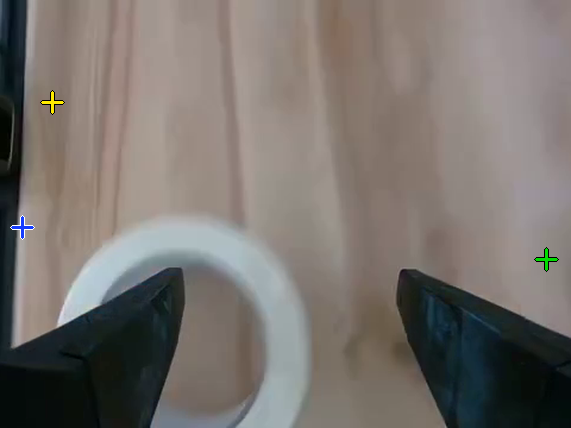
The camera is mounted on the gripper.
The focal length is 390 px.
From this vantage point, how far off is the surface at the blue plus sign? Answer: The camera is 8.6 in from the surface at the blue plus sign.
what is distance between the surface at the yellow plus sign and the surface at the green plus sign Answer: About 11.5 in.
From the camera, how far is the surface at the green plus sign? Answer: The depth is 7.4 in.
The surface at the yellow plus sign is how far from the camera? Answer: It's 9.3 in away.
